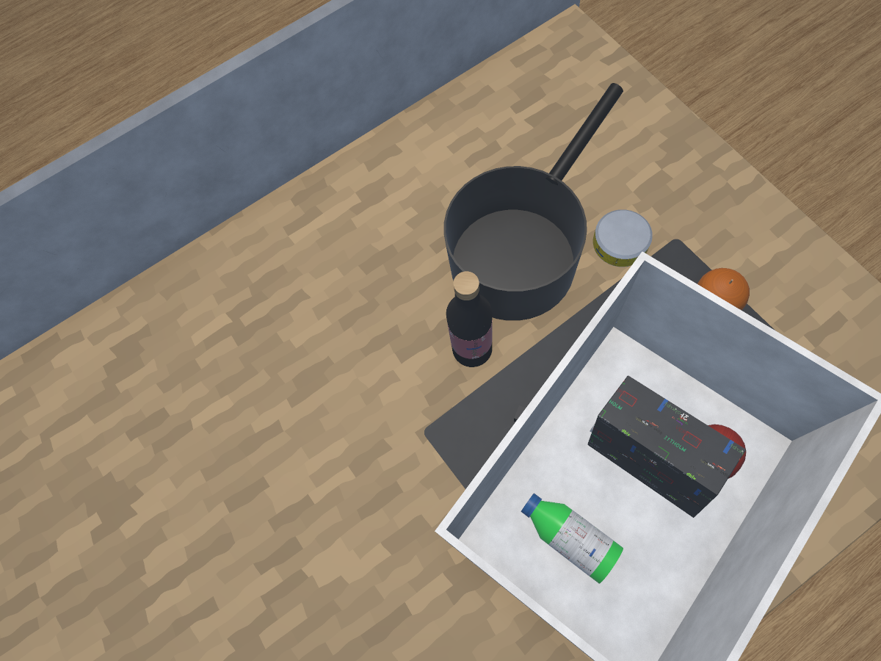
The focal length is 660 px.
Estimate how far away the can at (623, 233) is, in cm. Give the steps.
Real size ≈ 9.0 cm
Opposite edges: (611, 265), (632, 211)
Size in pixels = √((632 − 611)² + (265 − 211)²) = 58 px
Depth = focal length × real size ÷ size in pixels = 660 × 9.0 ÷ 58 = 102.4 cm
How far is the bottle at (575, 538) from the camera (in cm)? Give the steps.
Real size ≈ 12.8 cm
Opposite edges: (526, 502), (612, 566)
Size in pixels = √((612 − 526)² + (566 − 502)²) = 107 px
Depth = focal length × real size ÷ size in pixels = 660 × 12.8 ÷ 107 = 79.0 cm
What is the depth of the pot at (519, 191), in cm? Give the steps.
Real size ≈ 16.6 cm
Opposite edges: (471, 179), (582, 207)
Size in pixels = √((582 − 471)² + (207 − 179)²) = 114 px
Depth = focal length × real size ÷ size in pixels = 660 × 16.6 ÷ 114 = 96.1 cm
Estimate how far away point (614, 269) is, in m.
1.017
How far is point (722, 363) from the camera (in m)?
0.855
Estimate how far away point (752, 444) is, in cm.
90.4
